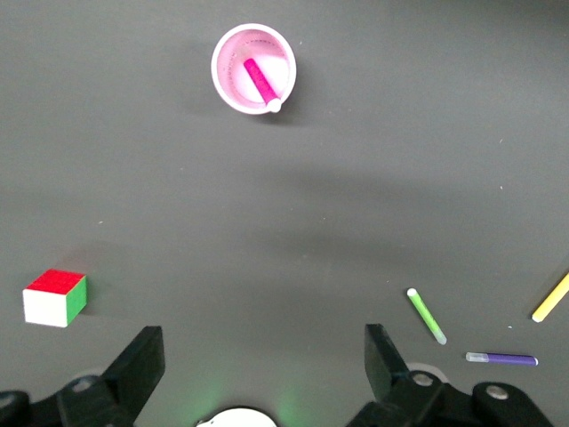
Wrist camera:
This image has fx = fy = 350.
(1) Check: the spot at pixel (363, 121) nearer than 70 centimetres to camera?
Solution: yes
